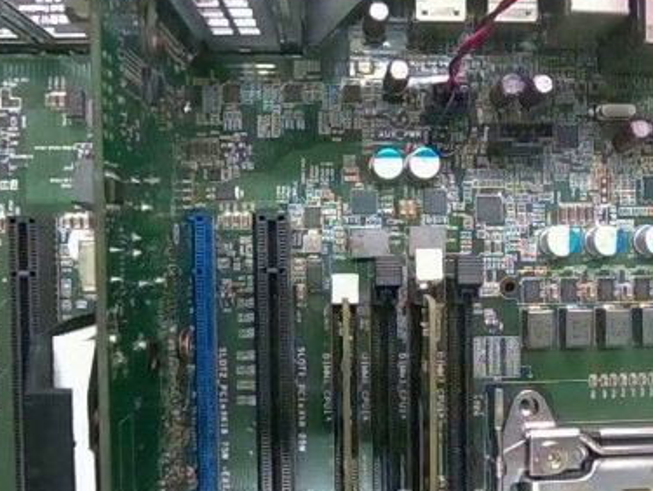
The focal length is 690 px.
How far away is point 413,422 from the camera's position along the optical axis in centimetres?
17.3

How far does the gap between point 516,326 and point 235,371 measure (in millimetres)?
76

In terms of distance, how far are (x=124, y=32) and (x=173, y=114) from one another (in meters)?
0.033

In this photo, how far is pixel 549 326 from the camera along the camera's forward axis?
176mm

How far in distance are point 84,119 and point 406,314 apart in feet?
0.324

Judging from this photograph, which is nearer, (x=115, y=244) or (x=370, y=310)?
(x=115, y=244)

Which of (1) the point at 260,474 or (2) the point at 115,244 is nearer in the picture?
(2) the point at 115,244

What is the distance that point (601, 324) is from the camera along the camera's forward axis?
177mm

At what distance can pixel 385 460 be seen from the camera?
181 millimetres

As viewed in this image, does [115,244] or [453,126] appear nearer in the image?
[115,244]

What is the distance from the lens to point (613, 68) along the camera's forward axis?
7.02 inches

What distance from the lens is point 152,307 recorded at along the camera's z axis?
0.138 meters

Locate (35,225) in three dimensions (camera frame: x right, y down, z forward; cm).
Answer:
(-7.2, -0.5, 17.9)

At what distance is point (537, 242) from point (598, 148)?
0.101 ft

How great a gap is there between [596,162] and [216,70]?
0.344 ft

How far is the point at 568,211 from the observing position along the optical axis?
0.182 metres

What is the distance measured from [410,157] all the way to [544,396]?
74mm

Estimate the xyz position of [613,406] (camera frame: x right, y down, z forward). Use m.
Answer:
(0.079, 0.044, 0.182)

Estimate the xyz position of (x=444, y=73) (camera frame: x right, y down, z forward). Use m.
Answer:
(0.032, -0.046, 0.183)

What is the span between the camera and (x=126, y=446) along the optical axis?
12.2 cm

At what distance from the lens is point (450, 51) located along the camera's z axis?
0.183 m
